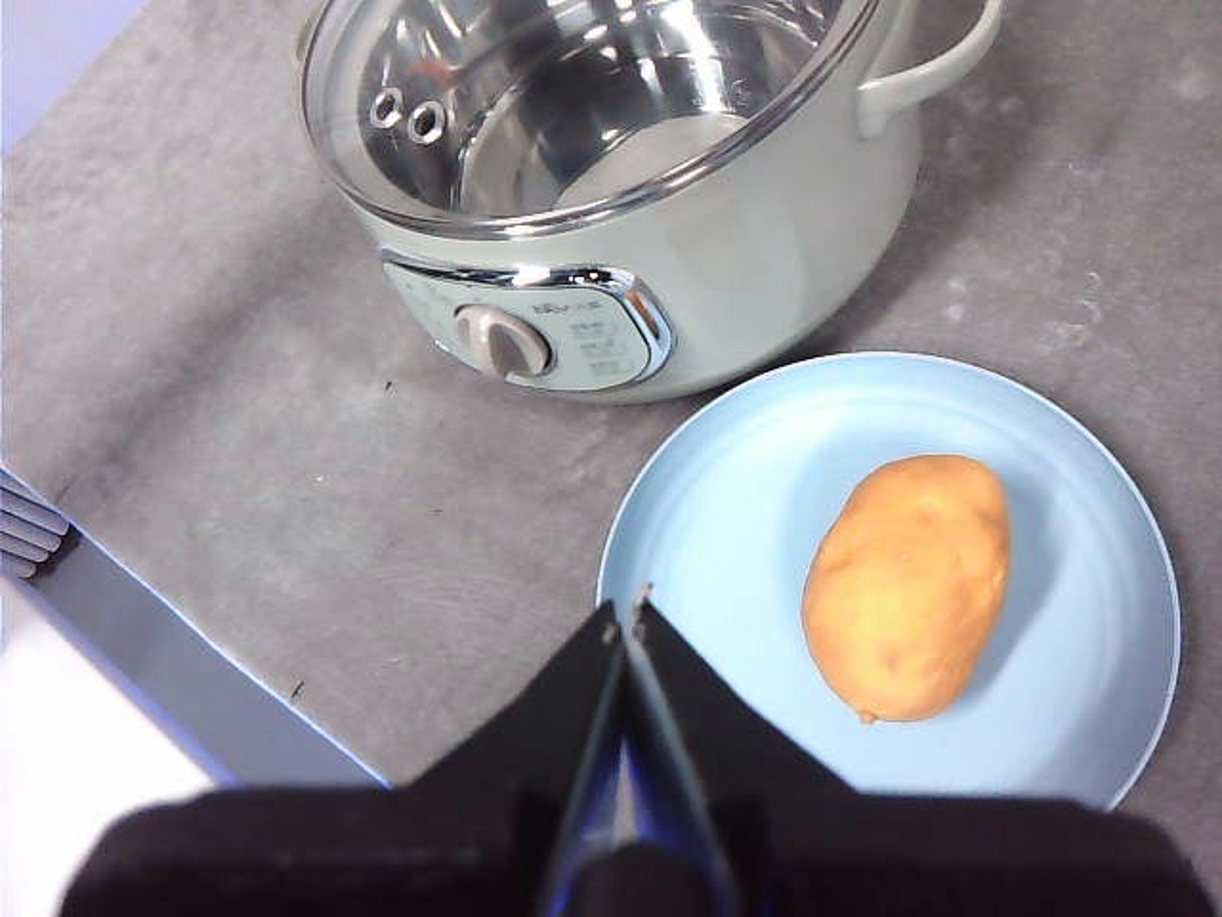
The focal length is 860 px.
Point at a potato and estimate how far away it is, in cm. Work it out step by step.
Position in the image: (905, 581)
Endpoints: (851, 707), (964, 458)
Apparent size = √((964 − 851)² + (707 − 458)²) = 273 px
Actual size ≈ 9.1 cm
Depth = focal length × actual size / apparent size = 860 × 9.1 / 273 = 28.7 cm
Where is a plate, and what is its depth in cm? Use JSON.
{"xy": [722, 520], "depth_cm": 35.9}
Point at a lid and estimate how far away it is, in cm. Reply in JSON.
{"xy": [472, 119], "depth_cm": 41.1}
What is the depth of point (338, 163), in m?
0.334
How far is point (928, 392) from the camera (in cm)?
34.6
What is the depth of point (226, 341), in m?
0.506
